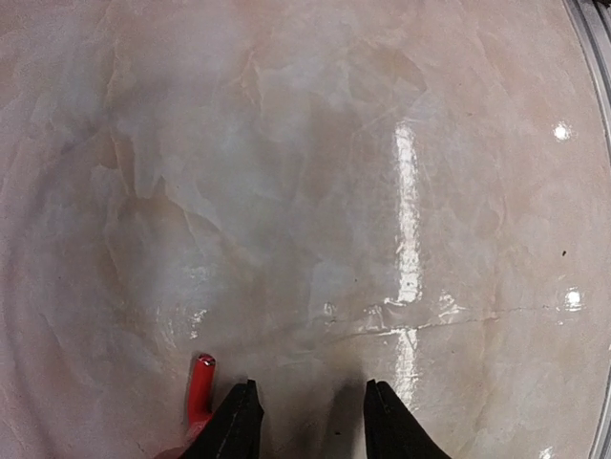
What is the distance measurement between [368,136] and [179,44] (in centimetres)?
7.5

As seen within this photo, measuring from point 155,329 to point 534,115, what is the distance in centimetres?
16.6

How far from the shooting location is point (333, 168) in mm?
105

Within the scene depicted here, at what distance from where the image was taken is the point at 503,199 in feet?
0.36

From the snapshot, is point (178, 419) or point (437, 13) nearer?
point (178, 419)

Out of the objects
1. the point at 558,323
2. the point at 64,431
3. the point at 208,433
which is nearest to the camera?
the point at 208,433

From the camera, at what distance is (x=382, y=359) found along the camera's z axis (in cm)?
10.1

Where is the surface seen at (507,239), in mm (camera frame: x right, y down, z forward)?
(74, 4, 109)

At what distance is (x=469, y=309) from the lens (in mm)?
105

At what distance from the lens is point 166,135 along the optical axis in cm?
10.0

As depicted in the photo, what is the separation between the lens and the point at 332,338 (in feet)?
0.33

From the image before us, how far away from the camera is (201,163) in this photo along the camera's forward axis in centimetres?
10.1

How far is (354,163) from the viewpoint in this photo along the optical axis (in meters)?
0.10

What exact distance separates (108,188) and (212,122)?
4.1 centimetres

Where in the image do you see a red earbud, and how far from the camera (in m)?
[201,385], 0.094 m

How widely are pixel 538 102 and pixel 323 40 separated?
0.10 meters

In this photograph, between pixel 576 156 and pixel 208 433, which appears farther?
pixel 576 156

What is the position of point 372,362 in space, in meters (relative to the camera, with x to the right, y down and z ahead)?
(0.021, 0.042, 0.101)
